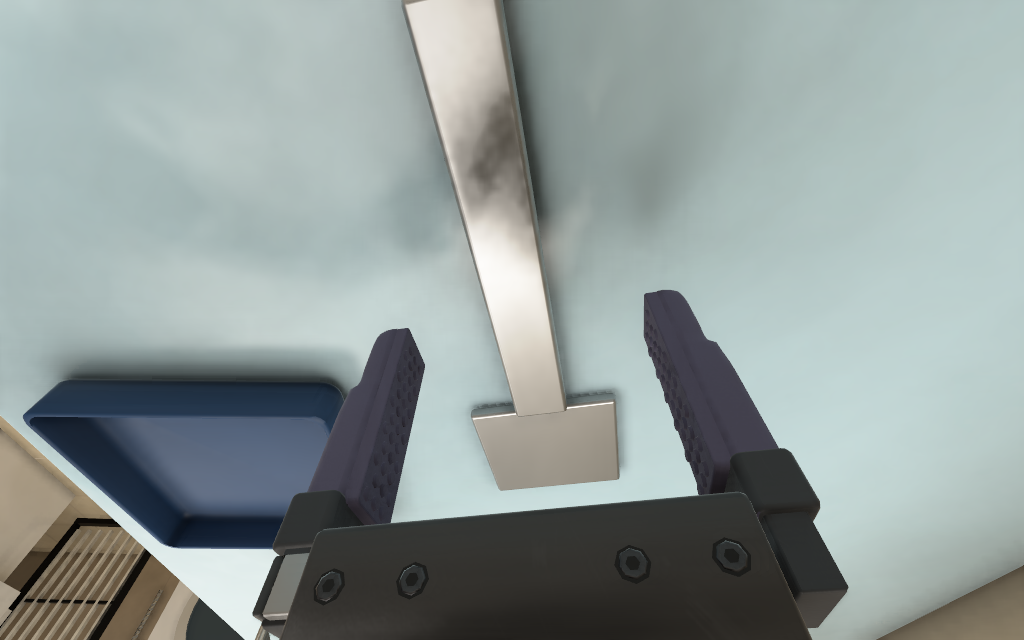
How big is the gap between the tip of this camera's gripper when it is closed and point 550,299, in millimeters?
41

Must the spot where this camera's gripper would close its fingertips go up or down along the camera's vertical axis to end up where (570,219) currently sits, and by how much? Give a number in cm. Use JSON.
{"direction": "up", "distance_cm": 3.8}

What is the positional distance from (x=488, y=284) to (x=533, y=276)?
0.053ft

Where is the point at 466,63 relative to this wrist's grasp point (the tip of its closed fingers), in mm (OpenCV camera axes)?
(-16, -69, -21)

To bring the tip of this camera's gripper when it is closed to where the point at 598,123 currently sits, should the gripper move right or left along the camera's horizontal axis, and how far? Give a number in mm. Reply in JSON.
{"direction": "right", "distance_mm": 21}

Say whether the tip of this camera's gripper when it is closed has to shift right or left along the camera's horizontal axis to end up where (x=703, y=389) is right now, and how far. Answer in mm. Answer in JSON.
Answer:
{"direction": "right", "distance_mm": 36}

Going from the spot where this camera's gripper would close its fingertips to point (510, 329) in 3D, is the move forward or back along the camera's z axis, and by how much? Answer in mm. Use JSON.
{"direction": "forward", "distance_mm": 35}

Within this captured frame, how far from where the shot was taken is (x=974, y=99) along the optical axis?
123 millimetres

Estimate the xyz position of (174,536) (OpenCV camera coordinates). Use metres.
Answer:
(-0.207, 0.133, 0.262)

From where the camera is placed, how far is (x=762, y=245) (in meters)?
0.153

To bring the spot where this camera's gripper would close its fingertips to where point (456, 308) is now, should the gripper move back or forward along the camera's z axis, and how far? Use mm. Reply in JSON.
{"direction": "forward", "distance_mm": 41}

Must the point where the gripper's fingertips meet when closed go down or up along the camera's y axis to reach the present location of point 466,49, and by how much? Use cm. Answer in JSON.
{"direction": "up", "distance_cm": 7.1}

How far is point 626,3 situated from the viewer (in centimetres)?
10.9

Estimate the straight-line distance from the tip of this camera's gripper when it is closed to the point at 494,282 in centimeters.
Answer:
2.9

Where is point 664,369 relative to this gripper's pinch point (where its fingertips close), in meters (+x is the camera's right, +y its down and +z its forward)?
(0.033, 0.009, -0.023)

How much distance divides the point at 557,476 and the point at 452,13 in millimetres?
214

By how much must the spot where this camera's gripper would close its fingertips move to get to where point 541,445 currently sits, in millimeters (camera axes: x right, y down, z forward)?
(11, 61, 90)

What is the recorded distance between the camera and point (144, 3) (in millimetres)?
109

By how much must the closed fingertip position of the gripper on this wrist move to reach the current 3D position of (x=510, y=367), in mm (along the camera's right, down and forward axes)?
(-5, 16, 48)
